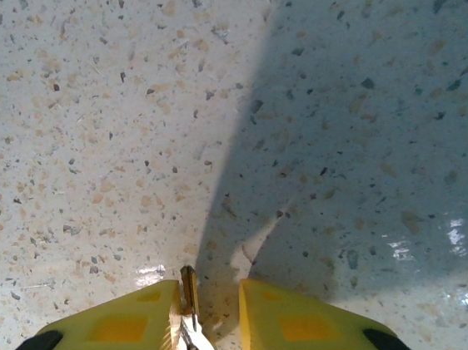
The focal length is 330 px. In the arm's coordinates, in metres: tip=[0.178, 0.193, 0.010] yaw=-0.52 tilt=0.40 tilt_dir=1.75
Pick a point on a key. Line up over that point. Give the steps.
Key: pixel (188, 302)
Where the gripper would land: (211, 292)
Offset right in the picture ~ -0.007 m
Offset up in the picture ~ -0.003 m
Picture right, in the arm's axes = (cos(yaw), sin(yaw)) = (cos(-0.52), sin(-0.52)) = (0.868, -0.497)
Picture up, in the arm's axes = (-sin(yaw), cos(yaw)) = (0.497, 0.868)
Move = offset right * picture right + offset up * picture up = -0.007 * (0.868, -0.497) + (-0.003) * (0.497, 0.868) = (-0.008, 0.001) m
New position = tip + move = (0.178, 0.193) + (-0.008, 0.001) = (0.170, 0.194) m
Distance to move = sqrt((-0.008)**2 + 0.001**2) = 0.008 m
Lined up before moving (within 0.02 m)? 0.008 < 0.02, so yes
